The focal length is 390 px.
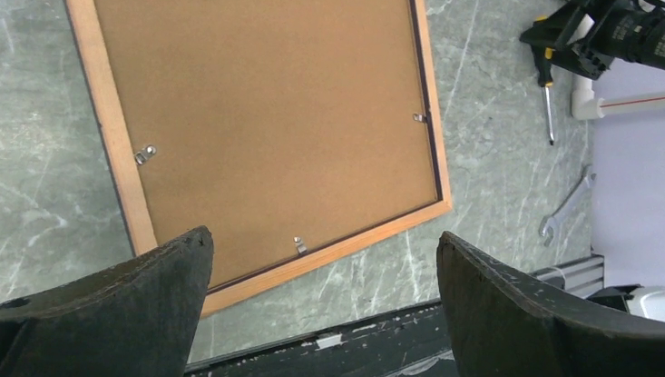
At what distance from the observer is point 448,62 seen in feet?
1.592

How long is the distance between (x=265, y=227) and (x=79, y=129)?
155 millimetres

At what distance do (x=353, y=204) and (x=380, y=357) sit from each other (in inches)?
6.97

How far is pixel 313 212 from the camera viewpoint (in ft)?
1.204

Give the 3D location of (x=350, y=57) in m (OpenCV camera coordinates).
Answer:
(0.018, -0.131, 0.392)

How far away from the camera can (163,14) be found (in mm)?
292

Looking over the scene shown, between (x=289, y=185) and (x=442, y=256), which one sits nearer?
(x=442, y=256)

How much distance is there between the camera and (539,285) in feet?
0.303

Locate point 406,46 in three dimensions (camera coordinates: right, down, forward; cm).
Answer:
(8.4, -15.9, 43.8)

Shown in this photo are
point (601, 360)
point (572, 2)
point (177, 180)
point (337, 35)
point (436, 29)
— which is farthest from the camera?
point (572, 2)

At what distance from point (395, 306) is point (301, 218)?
16.6 centimetres

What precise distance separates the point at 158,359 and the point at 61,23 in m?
0.252

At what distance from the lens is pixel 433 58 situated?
18.47 inches

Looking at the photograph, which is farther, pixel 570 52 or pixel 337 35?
pixel 570 52

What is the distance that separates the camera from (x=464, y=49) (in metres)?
0.502

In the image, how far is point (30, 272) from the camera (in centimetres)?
25.1

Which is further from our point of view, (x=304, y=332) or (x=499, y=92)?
(x=499, y=92)

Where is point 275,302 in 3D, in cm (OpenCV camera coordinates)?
(-5.1, 10.3, 35.3)

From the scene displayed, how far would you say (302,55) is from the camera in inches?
14.23

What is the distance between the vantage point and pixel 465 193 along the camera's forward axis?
1.679 feet

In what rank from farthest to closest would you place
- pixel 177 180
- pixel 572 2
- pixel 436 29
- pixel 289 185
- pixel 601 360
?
pixel 572 2, pixel 436 29, pixel 289 185, pixel 177 180, pixel 601 360

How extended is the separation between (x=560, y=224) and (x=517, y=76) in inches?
10.75

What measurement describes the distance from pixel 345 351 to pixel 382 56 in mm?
310
